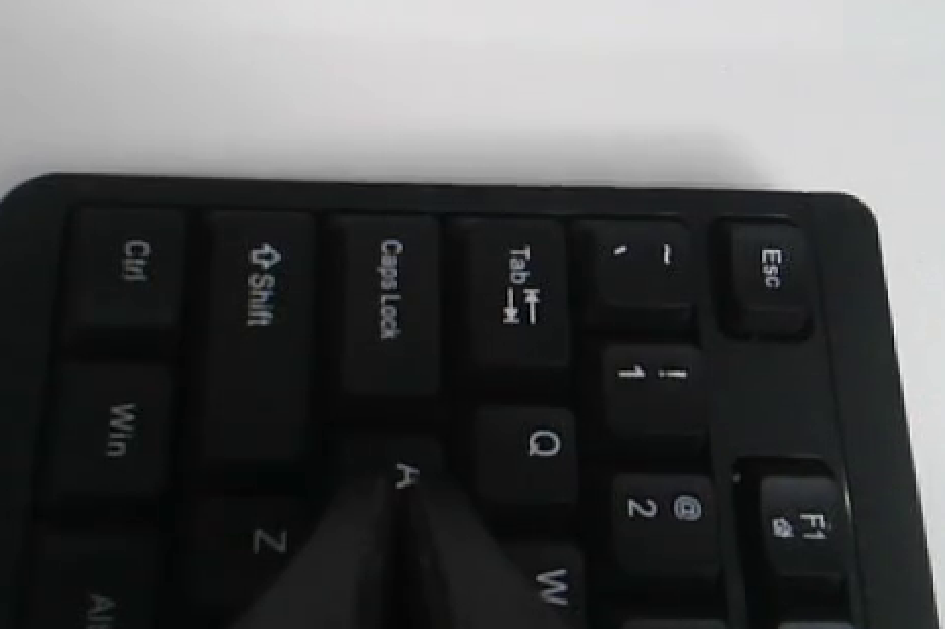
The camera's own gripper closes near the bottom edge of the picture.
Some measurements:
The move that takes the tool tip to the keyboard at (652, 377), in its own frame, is 4 cm right, 2 cm up and 3 cm forward.
